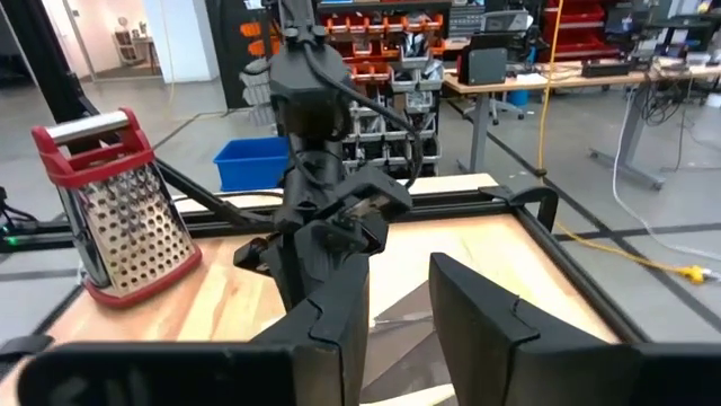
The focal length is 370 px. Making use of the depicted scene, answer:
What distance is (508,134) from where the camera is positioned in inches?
145.87

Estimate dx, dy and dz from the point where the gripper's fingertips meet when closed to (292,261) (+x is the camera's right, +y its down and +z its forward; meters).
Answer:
(-0.067, 0.028, 0.183)

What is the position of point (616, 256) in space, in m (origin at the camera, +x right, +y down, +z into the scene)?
(1.337, 0.280, 1.882)

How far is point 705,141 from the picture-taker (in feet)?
10.492

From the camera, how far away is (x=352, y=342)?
6.8 centimetres

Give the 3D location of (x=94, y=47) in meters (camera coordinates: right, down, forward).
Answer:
(-3.597, -2.080, 4.792)

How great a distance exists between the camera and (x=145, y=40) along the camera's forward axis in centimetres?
496.2

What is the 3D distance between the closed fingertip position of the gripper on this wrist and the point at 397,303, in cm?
28.5

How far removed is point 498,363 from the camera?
0.062 meters

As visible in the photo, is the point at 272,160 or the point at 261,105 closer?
the point at 272,160

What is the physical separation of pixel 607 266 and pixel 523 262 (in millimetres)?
1619

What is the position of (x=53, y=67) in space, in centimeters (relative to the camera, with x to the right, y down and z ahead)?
(-44.0, -19.4, 51.0)

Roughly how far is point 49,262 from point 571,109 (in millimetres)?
5114

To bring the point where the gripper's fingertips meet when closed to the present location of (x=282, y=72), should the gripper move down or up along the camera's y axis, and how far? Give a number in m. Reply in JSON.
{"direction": "up", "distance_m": 0.124}

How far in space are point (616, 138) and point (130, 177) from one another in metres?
4.082

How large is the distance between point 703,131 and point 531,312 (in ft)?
15.440

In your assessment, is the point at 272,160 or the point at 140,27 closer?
the point at 272,160

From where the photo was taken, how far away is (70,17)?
454.4 centimetres

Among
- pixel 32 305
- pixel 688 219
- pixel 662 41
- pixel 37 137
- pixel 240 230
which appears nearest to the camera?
pixel 37 137

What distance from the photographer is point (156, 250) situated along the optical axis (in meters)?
0.516

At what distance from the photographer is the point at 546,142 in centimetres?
343.5

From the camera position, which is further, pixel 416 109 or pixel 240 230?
pixel 416 109

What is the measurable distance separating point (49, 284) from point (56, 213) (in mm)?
773

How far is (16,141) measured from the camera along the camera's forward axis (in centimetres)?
372.4

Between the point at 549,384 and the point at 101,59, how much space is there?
6313mm

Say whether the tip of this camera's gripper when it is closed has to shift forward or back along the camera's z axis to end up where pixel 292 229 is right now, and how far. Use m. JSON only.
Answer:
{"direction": "forward", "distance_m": 0.191}

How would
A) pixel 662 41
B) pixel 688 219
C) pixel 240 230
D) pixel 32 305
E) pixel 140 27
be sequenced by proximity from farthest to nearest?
pixel 140 27 > pixel 662 41 > pixel 688 219 > pixel 32 305 > pixel 240 230
